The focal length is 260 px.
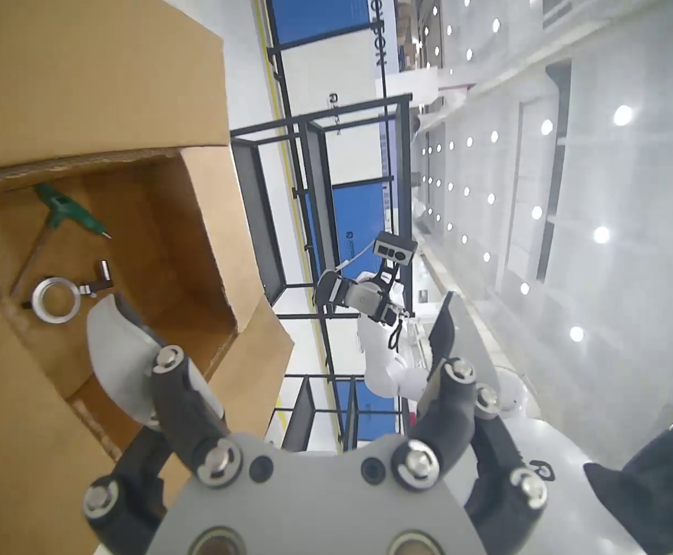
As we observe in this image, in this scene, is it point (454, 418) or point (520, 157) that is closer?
point (454, 418)

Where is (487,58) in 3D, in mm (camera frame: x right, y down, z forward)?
(2261, -3268, 3891)

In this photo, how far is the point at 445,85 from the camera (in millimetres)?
4128

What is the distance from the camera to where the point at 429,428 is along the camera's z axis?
68mm

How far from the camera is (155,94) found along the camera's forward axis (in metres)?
0.197

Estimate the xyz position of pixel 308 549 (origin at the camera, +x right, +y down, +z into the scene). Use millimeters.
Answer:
(-5, 50, 44)

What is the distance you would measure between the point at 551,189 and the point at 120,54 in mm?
4986

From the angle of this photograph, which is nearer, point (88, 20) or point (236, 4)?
point (88, 20)

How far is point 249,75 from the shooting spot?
7.227 feet

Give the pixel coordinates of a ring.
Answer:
[37, 310]

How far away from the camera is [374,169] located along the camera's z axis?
2.900 m

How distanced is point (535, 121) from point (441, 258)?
9.778 feet

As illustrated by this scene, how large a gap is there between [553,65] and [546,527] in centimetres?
516.6

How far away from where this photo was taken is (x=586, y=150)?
3.194 meters

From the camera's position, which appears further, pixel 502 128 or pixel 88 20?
pixel 502 128

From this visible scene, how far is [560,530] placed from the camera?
298 millimetres

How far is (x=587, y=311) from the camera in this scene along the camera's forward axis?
3501mm

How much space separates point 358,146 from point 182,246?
281.3 cm
